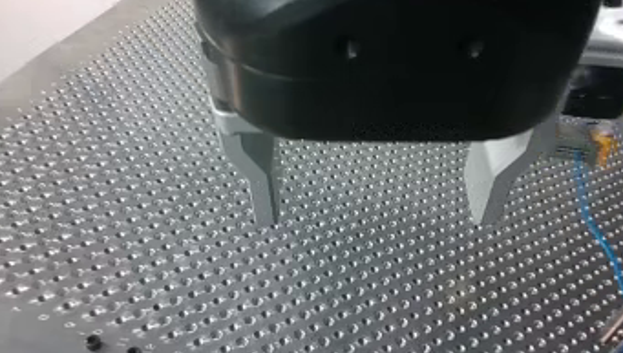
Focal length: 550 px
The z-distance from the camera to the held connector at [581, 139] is 50.3 centimetres.
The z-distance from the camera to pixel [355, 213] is 56.0 centimetres.
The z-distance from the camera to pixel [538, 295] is 50.9 centimetres.
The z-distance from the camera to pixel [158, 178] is 54.8 centimetres.
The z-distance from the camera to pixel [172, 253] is 47.6 centimetres.
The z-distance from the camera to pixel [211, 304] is 44.0 centimetres.
